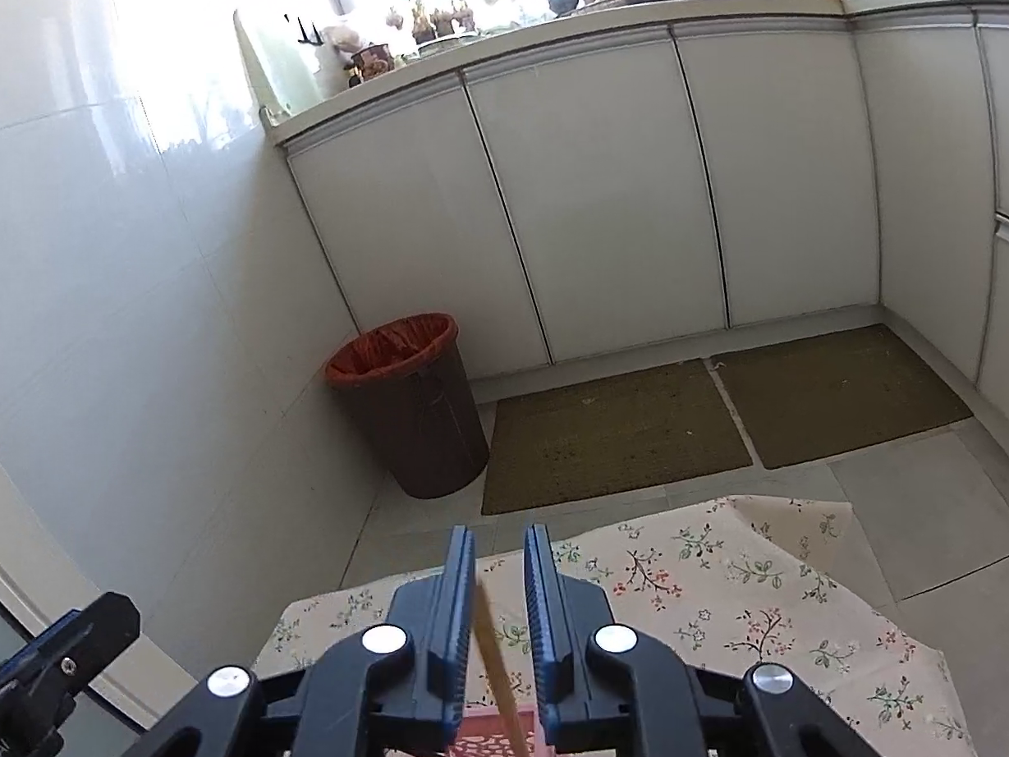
width of the brown bin at 401,378 in scene ... 22.4 centimeters.
the brown bin at 401,378 distance from viewpoint ... 83.0 centimeters.
real length of the brown bin at 401,378 ... 36.4 centimeters.
